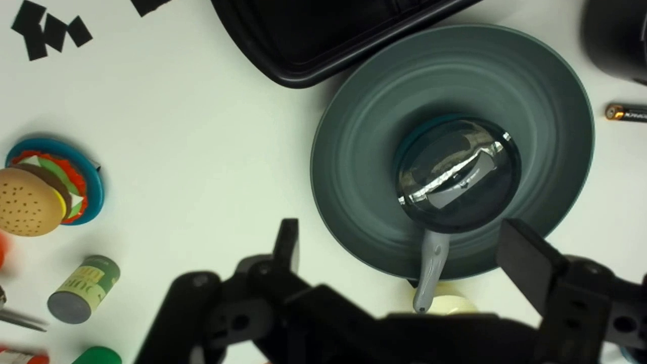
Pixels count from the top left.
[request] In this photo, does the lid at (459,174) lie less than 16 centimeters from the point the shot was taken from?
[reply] Nope
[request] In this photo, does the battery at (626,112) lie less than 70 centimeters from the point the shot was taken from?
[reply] Yep
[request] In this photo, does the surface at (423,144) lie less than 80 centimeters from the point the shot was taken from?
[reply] Yep
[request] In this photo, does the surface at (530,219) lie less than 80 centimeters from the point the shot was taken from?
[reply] Yep
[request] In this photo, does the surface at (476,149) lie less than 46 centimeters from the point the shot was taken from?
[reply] Yep
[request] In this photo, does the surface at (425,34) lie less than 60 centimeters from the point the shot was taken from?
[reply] Yep
